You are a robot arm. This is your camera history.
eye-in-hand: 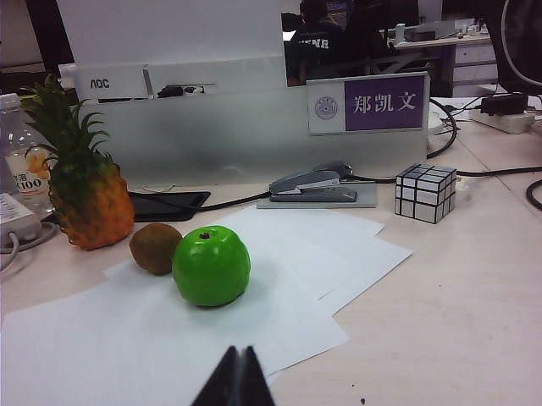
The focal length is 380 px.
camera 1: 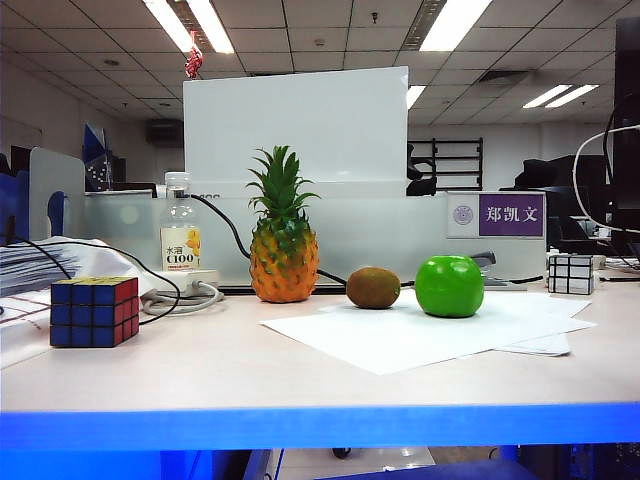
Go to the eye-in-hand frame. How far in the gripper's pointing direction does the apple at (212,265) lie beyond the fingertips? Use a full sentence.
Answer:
The gripper's remaining advance to be level with the apple at (212,265) is 8.5 in.
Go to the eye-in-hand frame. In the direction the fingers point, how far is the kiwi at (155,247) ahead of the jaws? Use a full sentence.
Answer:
Only counting the approach direction, the kiwi at (155,247) is forward of the fingertip plane by 11.1 in.
